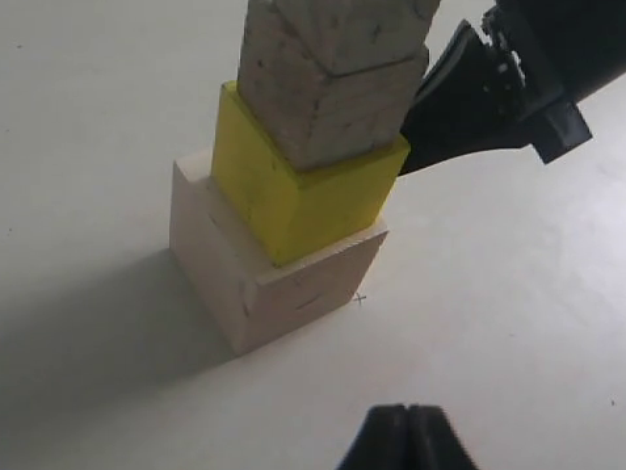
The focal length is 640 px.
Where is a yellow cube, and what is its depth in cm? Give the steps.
Location: (298, 213)
Edge pixels: (213, 159), (376, 213)
Size in pixels = sqrt((376 - 213)**2 + (213 - 159)**2) = 172 px
Real size ~ 7.9 cm
Distance = focal length * real size / size in pixels = 640 * 7.9 / 172 = 29.4 cm
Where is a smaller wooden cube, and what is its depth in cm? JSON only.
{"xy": [257, 301], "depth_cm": 30.5}
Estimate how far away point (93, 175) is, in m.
0.391
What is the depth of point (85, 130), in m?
0.406
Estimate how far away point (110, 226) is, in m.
0.377
